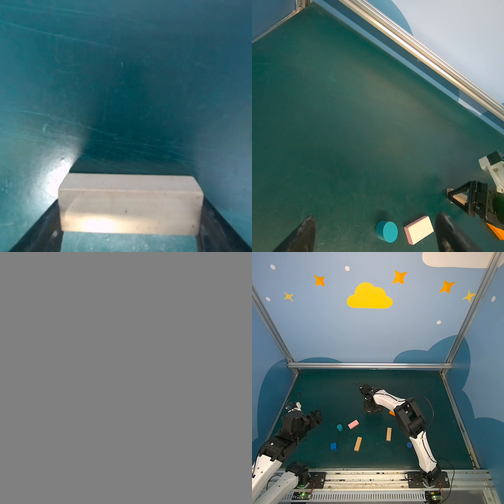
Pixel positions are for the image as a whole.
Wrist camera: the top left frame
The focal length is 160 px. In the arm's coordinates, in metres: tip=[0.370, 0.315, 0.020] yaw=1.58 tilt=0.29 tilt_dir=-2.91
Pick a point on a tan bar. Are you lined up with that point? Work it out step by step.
Tan bar: pixel (130, 206)
Where the gripper would land: (121, 205)
Gap right in the picture ≈ 0.005 m
Gap up in the picture ≈ 0.009 m
Picture right, in the arm's axes = (cos(yaw), sin(yaw)) = (cos(1.58), sin(1.58)) = (-0.009, 1.000)
Picture up, in the arm's axes = (-sin(yaw), cos(yaw)) = (-1.000, -0.009)
Move = gap right · picture right + gap up · picture up = 0.005 · (-0.009, 1.000) + 0.009 · (-1.000, -0.009) = (-0.009, 0.005) m
New position = tip + move = (0.370, 0.315) + (-0.009, 0.005) = (0.361, 0.320) m
Length of the move = √((-0.009)² + 0.005²) = 0.010 m
Lined up (within 0.02 m)? 0.010 < 0.02, so yes
